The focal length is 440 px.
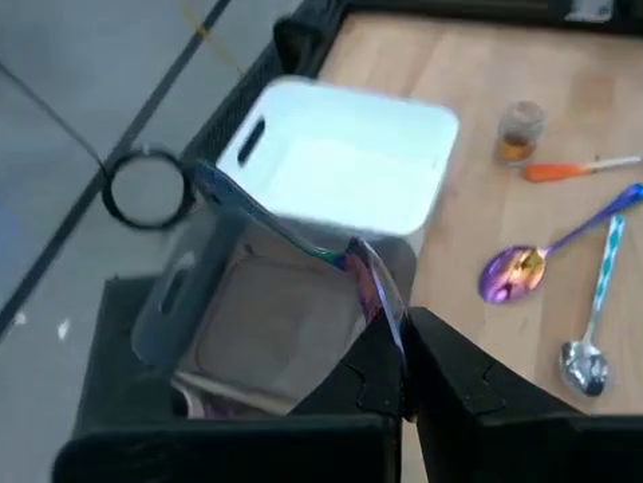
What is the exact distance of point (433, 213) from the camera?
42.7cm

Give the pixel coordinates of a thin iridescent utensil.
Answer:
(287, 230)

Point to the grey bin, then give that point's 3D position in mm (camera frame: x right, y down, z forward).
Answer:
(261, 324), at (-54, 76, 406)

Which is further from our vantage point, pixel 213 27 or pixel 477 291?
pixel 213 27

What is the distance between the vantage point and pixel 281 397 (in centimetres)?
37.1

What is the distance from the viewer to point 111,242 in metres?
1.592

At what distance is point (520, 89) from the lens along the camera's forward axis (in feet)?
1.576

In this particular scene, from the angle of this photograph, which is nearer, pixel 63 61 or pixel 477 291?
pixel 477 291

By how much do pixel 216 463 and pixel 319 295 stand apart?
0.373 metres

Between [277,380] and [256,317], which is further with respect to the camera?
[256,317]

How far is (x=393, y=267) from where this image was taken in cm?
35.6

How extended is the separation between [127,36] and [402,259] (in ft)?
7.766

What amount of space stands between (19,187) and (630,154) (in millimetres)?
2087

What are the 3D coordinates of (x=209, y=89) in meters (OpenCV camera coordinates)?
(-0.472, -0.649, 1.901)

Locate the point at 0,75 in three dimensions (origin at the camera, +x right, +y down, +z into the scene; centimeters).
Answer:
(-156.2, -80.9, 225.5)

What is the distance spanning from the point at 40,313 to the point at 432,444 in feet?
5.668

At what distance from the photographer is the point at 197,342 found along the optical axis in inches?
15.94

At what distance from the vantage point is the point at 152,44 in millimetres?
2144

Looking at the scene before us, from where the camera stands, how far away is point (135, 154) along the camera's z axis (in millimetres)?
1426
